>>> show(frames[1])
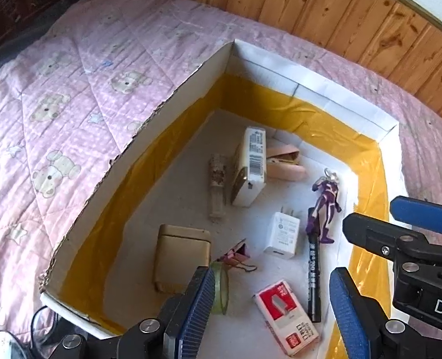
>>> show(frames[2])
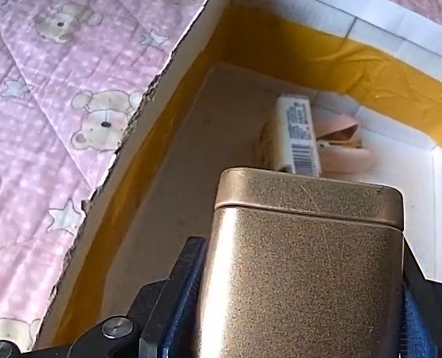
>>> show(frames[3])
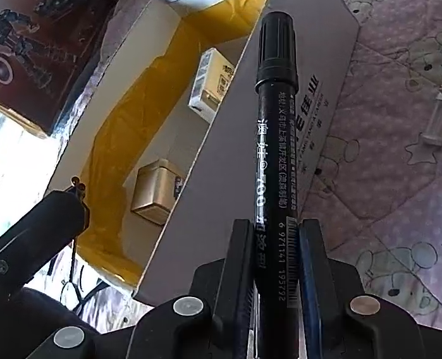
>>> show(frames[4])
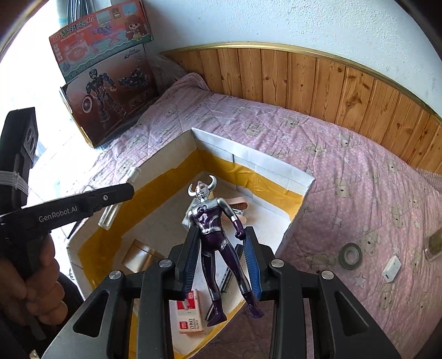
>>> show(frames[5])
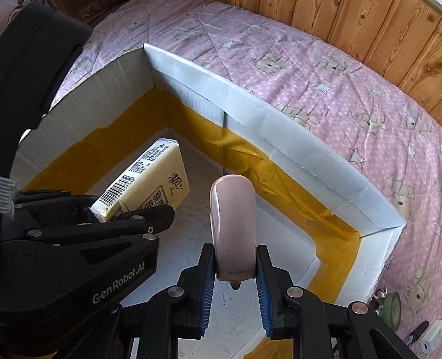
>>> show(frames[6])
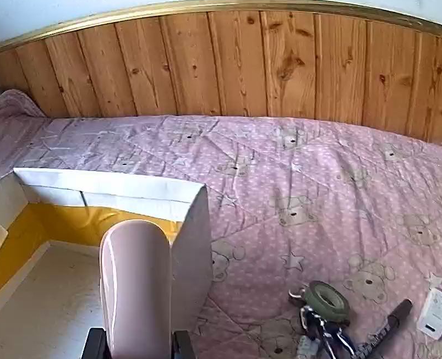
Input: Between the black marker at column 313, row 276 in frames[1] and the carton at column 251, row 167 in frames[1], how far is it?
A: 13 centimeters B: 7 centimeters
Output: A
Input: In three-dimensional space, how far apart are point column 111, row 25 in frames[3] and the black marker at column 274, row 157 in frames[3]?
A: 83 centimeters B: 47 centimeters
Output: A
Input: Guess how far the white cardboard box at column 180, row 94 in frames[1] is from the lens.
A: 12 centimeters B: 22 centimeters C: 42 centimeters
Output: B
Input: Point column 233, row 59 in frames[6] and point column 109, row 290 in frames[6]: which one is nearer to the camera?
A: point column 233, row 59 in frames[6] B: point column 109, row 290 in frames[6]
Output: B
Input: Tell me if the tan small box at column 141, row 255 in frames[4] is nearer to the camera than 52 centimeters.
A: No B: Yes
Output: B
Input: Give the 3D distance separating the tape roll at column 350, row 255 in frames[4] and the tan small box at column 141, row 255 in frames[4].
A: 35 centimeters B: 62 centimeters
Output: A
